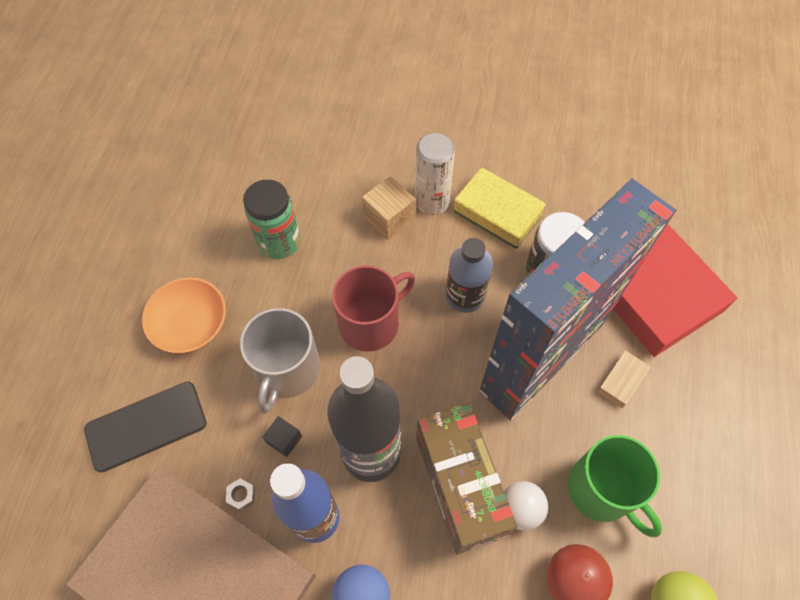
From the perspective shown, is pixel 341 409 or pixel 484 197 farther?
pixel 484 197

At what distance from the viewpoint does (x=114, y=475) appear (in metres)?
0.87

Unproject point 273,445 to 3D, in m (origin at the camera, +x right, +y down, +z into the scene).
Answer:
(-0.159, 0.183, 0.853)

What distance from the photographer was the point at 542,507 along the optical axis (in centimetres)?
79.9

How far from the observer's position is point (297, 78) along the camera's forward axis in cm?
116.1

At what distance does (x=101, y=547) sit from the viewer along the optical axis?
798 mm

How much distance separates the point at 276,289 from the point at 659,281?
0.54 metres

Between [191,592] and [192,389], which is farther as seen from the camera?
[192,389]

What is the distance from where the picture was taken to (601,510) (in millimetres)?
788

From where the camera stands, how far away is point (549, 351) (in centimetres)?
69.9

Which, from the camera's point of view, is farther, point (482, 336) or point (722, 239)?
point (722, 239)

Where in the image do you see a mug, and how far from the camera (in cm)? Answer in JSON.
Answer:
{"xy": [280, 351], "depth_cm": 93.6}

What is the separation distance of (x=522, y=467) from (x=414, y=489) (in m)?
0.14

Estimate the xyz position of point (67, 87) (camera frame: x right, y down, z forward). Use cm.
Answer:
(-56.5, -36.1, 115.5)

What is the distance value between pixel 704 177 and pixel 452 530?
681mm

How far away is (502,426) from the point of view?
35.13 inches

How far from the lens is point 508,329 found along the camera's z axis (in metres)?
0.70

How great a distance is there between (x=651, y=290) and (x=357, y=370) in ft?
1.65
